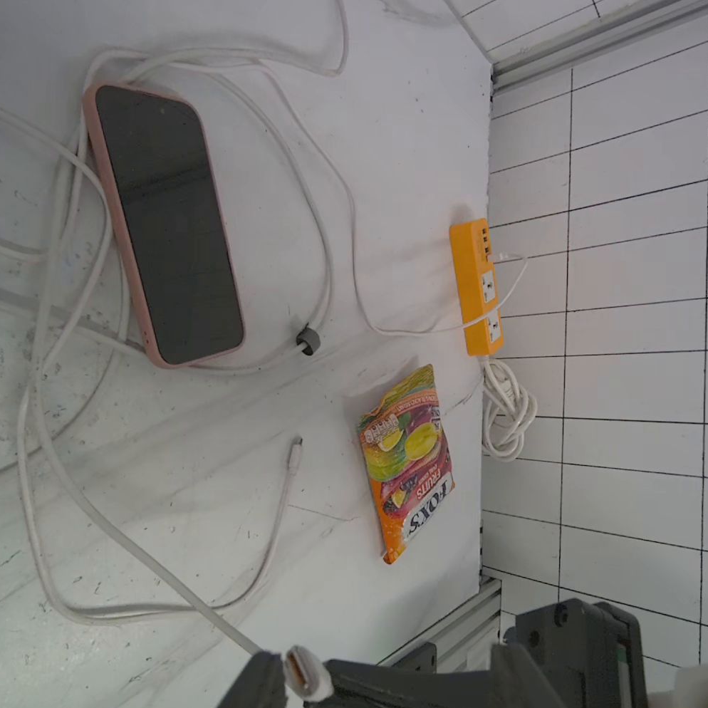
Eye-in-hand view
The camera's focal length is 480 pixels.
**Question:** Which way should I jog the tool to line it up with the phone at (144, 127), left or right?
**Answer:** left

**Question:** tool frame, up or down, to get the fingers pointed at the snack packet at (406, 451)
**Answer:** down

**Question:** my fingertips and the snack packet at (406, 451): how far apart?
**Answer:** roughly 385 millimetres

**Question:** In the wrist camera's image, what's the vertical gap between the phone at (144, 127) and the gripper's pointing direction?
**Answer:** up: 91 millimetres

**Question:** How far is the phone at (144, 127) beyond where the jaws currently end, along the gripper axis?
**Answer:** roughly 249 millimetres

